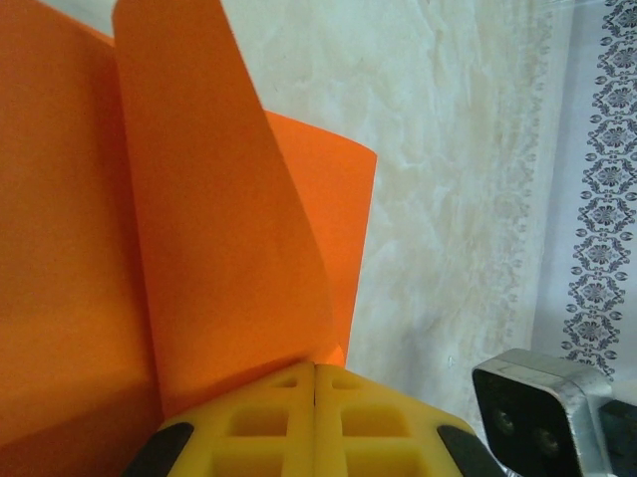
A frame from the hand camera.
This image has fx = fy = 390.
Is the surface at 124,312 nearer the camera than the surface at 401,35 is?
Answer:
yes
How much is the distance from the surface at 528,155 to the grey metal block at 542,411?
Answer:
31.3 cm
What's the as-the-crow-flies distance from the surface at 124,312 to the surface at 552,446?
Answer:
14.0 cm
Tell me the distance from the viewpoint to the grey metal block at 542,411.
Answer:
12.9 cm
